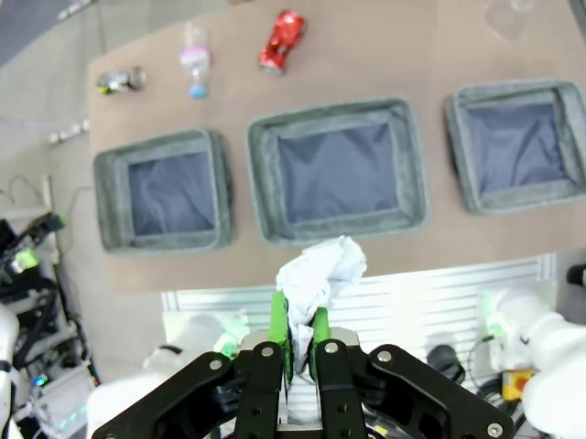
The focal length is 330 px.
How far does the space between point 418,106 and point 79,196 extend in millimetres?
1964

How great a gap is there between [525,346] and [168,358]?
0.74m

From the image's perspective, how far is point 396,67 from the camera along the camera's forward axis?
562 mm

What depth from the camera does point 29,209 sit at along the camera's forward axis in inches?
66.74

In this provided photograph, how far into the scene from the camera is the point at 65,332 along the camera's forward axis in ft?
5.81

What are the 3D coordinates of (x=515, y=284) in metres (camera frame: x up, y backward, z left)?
(-0.140, -0.687, -0.548)

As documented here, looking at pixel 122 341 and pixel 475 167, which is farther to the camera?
pixel 122 341

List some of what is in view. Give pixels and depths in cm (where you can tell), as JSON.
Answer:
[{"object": "white crumpled paper ball", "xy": [320, 273], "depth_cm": 13.5}, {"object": "dark printed can", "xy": [122, 80], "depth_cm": 62.5}, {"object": "crushed red can", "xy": [281, 41], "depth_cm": 55.7}, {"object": "clear bottle", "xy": [193, 64]}]

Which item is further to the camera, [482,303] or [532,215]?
[482,303]

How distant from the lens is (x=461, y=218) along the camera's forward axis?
0.57 m

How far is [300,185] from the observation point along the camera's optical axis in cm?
61.7

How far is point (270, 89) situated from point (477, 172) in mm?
422

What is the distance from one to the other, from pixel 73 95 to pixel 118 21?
557mm

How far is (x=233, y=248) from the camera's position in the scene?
26.08 inches

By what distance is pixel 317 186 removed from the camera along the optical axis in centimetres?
61.2

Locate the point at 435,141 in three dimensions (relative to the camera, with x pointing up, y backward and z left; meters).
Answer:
(0.159, -0.565, -0.265)

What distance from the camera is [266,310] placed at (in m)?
0.81

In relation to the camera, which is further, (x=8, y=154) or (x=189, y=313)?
(x=8, y=154)
